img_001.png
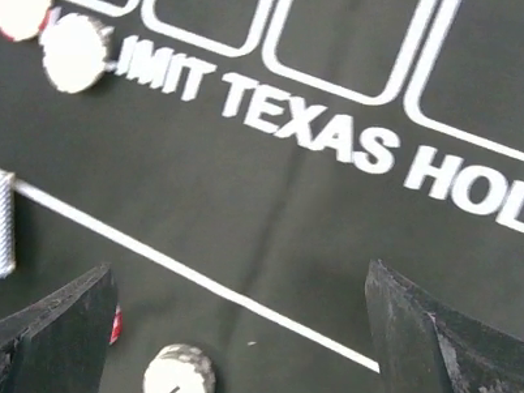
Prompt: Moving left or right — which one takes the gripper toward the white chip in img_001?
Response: Left

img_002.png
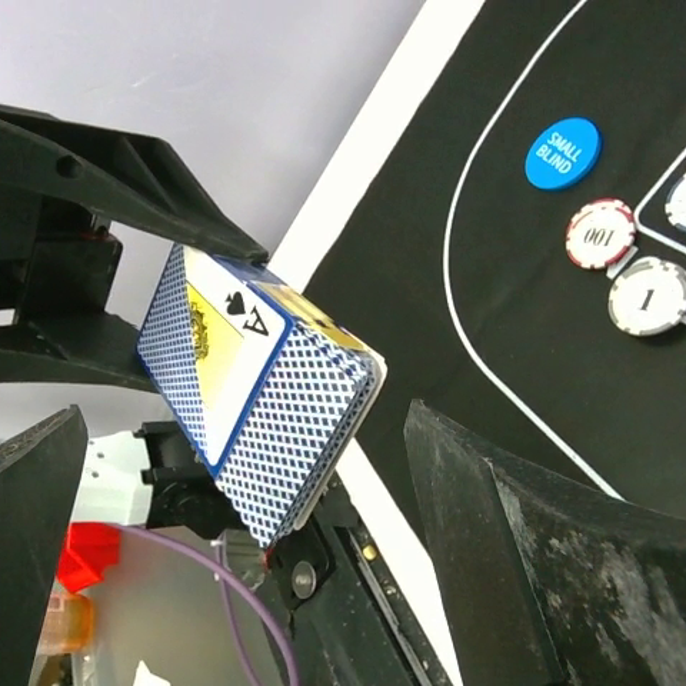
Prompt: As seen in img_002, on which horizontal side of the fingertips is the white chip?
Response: Right

